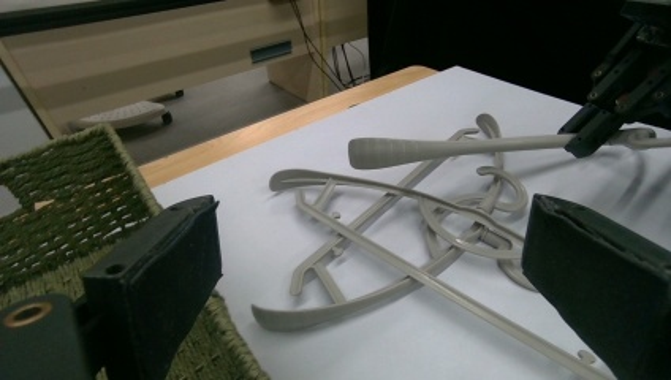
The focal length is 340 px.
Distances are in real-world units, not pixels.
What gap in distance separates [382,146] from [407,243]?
0.329ft

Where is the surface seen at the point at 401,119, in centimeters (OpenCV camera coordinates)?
(10.2, -11.0, 53.5)

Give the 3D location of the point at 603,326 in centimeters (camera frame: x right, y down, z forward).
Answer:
(5.6, 2.9, 7.1)

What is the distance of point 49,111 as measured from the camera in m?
1.156

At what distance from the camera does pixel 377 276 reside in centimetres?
31.1

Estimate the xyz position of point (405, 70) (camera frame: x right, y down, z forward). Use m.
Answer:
(0.150, -0.256, 0.735)

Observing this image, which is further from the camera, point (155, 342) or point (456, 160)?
point (456, 160)

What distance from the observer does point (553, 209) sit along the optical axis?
83 millimetres

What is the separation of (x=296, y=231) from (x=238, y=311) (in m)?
0.099

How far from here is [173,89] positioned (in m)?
1.376

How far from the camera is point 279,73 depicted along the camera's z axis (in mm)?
2083

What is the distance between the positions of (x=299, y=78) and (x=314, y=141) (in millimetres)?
1549

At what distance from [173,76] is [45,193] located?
4.002ft

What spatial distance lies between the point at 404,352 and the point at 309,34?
1.642 m

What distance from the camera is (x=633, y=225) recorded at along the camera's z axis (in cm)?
34.7

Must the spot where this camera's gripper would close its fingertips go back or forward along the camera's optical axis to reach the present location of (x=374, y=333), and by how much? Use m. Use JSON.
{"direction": "forward", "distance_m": 0.155}

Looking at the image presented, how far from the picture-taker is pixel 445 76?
65.8 centimetres

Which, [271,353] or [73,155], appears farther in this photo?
[73,155]

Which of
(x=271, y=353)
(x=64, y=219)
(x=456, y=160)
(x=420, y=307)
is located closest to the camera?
(x=271, y=353)

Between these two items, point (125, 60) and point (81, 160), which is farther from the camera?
point (125, 60)

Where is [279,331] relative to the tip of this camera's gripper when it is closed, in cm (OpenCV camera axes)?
(-5.4, 10.4, 15.7)

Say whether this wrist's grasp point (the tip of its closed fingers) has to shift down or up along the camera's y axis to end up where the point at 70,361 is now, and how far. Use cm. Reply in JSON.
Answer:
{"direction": "down", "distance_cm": 1.6}

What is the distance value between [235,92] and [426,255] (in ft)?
6.594

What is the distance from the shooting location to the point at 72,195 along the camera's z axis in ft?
1.009

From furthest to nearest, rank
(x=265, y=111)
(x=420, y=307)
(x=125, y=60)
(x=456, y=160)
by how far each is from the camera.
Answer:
(x=265, y=111), (x=125, y=60), (x=456, y=160), (x=420, y=307)

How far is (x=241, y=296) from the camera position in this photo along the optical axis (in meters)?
0.298

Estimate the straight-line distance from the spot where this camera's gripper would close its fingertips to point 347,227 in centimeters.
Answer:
23.1
